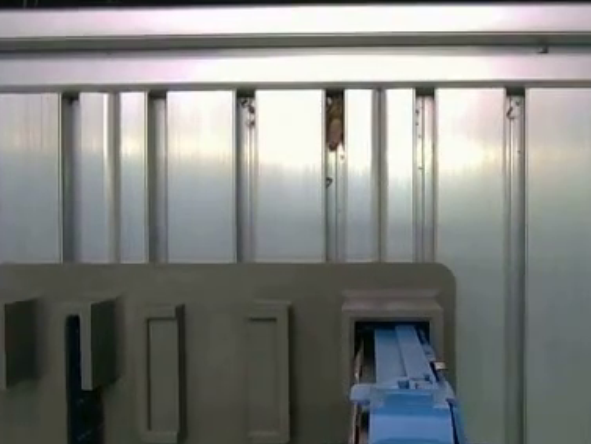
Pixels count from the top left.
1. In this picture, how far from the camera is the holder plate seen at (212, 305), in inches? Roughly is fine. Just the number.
11
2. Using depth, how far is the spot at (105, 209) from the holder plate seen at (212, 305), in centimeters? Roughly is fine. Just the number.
7
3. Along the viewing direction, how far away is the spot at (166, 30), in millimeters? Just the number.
287
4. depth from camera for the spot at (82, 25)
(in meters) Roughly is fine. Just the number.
0.29
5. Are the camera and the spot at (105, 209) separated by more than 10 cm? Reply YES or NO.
YES.
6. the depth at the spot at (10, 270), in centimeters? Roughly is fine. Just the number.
29
